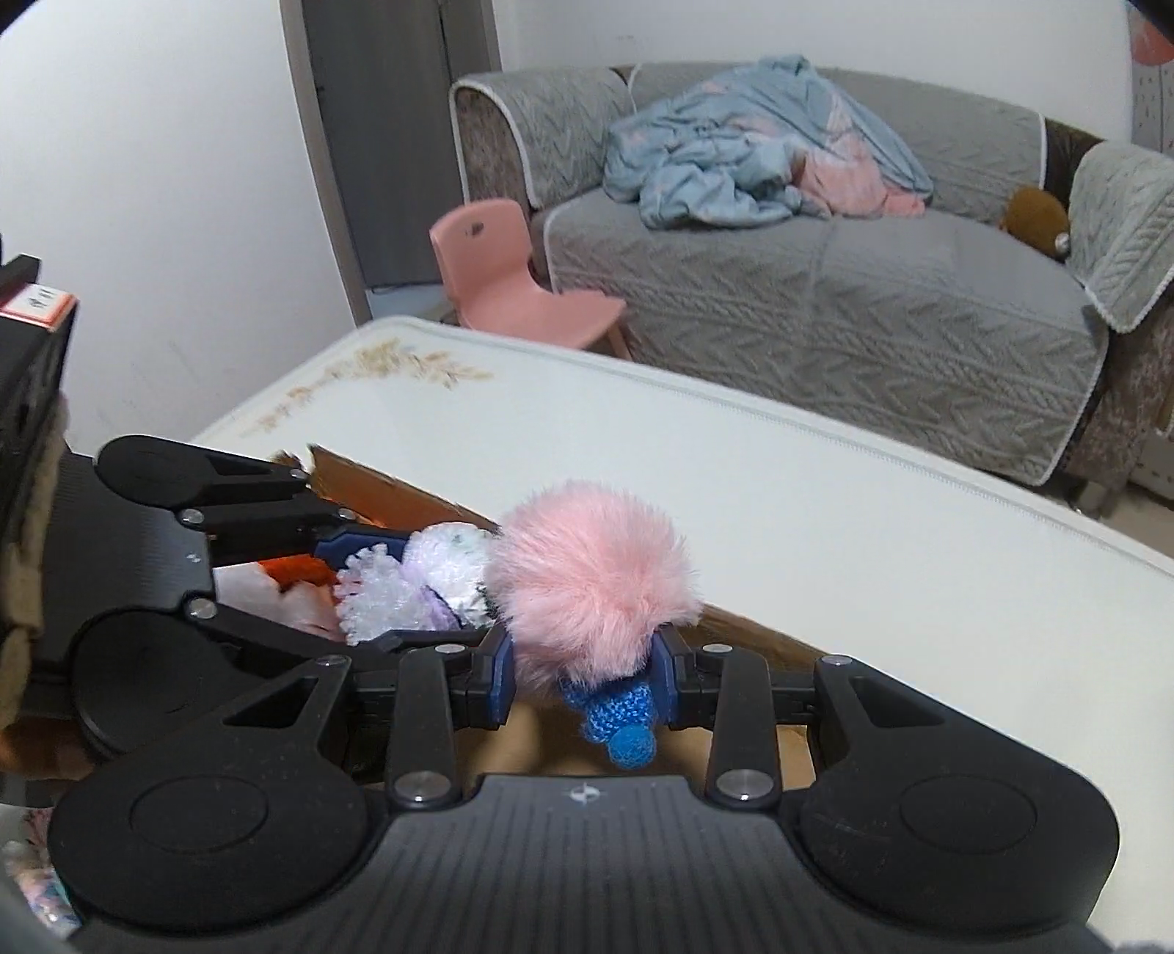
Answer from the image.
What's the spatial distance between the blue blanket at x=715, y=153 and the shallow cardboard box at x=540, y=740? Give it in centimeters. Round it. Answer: approx. 115 centimeters
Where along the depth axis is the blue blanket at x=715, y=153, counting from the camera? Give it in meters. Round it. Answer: approx. 0.95 meters
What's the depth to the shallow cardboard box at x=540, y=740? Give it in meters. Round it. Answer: approx. 0.20 meters
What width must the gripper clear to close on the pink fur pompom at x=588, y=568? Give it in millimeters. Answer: approx. 50 millimeters
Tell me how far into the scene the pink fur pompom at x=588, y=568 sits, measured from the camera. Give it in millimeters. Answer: approx. 130 millimeters
